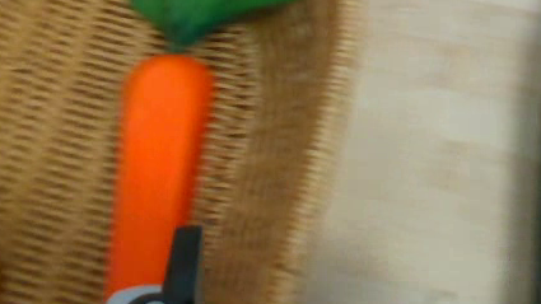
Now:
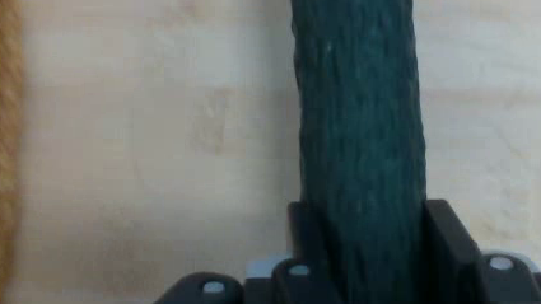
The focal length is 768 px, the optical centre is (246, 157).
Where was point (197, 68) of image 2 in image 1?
[444, 124]
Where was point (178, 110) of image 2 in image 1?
[424, 152]
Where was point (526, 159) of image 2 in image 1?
out of view
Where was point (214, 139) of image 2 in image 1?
[450, 180]
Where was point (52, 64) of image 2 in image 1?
hidden
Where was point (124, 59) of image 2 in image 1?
[386, 105]
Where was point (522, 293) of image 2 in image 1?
on the gripper
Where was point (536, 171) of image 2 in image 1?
out of view
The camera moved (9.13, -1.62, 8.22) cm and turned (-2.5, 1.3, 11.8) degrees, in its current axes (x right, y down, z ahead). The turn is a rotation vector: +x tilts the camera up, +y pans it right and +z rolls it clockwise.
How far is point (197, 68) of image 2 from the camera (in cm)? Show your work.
In image 1: (444, 124)
Lens distortion: small
Without the rotation = (444, 124) rotated by (2.5, -1.3, -11.8) degrees = (412, 53)
Shift in x = 412 − 197 = 215 px
Pixels from centre = 412 − 246 = 166 px
Depth = (focal length × move right − pixels from centre × move ahead) ÷ shift = (768 × 9.13 − 166 × 8.22) ÷ 215 = (7011.84 − 1364.52) ÷ 215 = 5647.32 ÷ 215 = 26.3 cm
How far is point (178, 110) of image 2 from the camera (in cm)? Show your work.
In image 1: (424, 152)
Lens distortion: small
Without the rotation = (424, 152) rotated by (2.5, -1.3, -11.8) degrees = (398, 84)
Shift in x = 398 − 178 = 220 px
Pixels from centre = 398 − 246 = 152 px
Depth = (focal length × move right − pixels from centre × move ahead) ÷ shift = (768 × 9.13 − 152 × 8.22) ÷ 220 = (7011.84 − 1249.44) ÷ 220 = 5762.4 ÷ 220 = 26.2 cm
